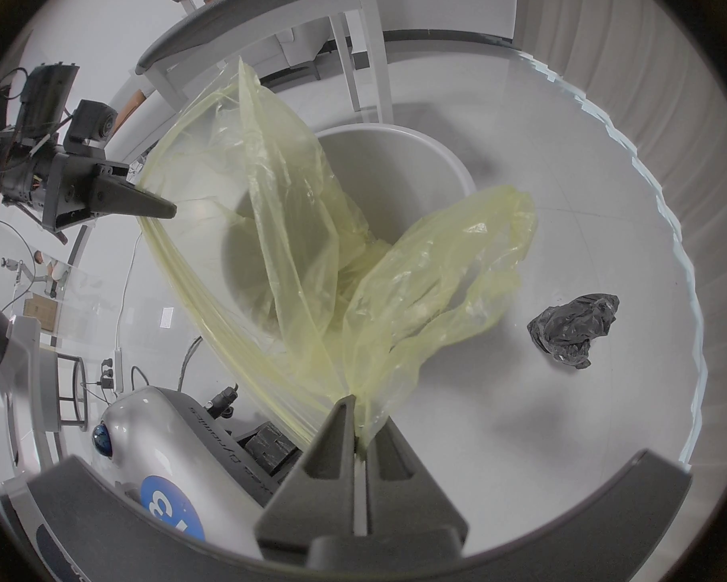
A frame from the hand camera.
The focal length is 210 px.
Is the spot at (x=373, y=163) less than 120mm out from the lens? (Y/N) N
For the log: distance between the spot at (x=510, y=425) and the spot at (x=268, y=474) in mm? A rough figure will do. Around 382mm
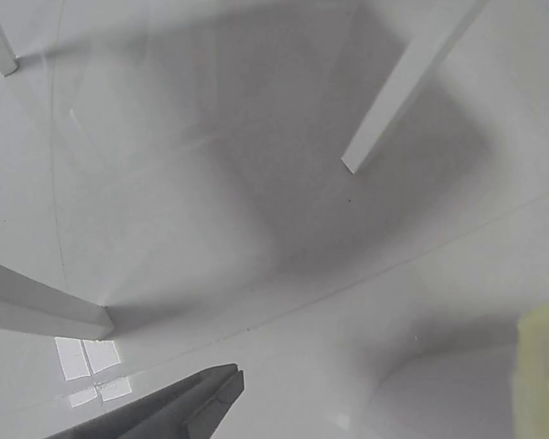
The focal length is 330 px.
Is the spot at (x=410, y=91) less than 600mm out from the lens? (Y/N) Y
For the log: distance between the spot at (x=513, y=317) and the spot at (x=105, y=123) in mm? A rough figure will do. Around 579mm
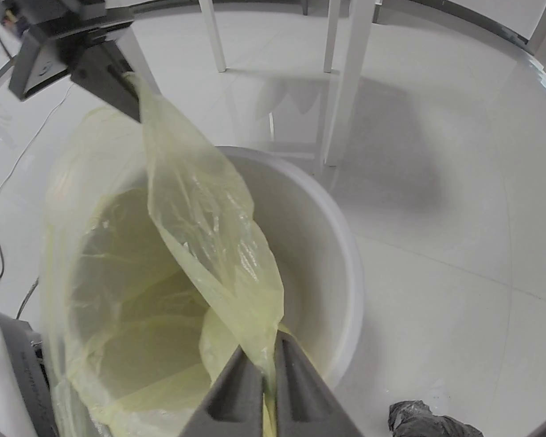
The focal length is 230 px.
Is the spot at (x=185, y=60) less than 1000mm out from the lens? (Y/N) Y
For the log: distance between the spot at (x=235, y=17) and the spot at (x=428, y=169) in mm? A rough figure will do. Around 1101mm
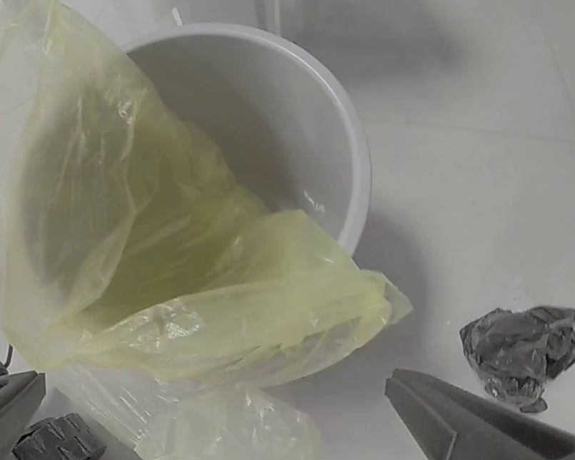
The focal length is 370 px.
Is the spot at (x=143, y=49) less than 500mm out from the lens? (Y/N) Y
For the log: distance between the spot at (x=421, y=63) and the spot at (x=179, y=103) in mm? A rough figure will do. Around 395mm
